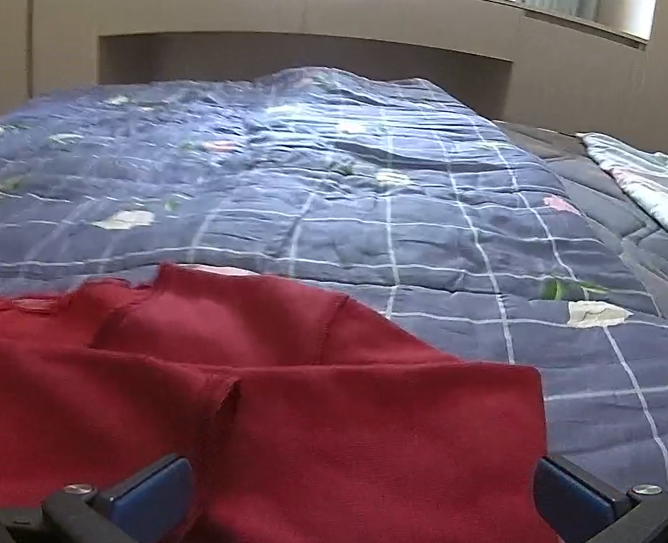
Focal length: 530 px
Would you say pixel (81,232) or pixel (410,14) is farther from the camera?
Pixel (410,14)
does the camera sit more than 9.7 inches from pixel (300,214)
Yes
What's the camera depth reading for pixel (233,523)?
5.8 inches
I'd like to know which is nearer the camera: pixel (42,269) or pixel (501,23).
Pixel (42,269)
